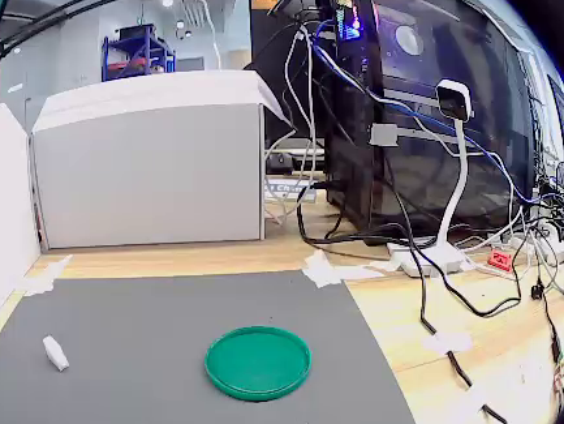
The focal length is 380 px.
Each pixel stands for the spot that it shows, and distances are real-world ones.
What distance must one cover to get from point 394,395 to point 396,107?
34.8cm

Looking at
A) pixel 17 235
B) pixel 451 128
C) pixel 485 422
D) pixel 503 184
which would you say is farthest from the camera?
pixel 503 184

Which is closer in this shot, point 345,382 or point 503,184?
point 345,382

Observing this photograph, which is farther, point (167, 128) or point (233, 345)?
point (167, 128)

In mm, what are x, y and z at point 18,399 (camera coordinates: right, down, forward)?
(-215, 153, 187)

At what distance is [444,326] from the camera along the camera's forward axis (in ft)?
1.04

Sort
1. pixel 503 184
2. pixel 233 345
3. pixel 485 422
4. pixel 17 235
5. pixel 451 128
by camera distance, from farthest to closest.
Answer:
pixel 503 184, pixel 451 128, pixel 17 235, pixel 233 345, pixel 485 422

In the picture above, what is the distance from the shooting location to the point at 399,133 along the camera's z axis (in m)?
0.46

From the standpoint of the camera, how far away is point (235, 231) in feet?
1.67

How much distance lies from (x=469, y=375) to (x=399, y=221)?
0.943ft

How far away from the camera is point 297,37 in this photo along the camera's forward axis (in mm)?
508

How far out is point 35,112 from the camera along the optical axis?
2.90 metres

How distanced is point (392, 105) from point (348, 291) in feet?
0.80

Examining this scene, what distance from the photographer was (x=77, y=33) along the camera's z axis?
311.2 cm

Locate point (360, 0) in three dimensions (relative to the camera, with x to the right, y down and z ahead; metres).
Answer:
(0.120, -0.293, 0.381)

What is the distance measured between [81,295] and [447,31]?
2.104 feet

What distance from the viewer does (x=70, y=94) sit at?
453 mm

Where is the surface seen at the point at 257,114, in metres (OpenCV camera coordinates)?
(-0.029, -0.124, 0.452)

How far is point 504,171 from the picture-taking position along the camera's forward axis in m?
0.42

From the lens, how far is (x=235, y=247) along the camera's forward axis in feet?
1.64

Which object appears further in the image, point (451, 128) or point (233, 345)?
point (451, 128)

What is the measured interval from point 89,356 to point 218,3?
5.03 m

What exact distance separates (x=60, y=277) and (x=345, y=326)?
35.4 cm
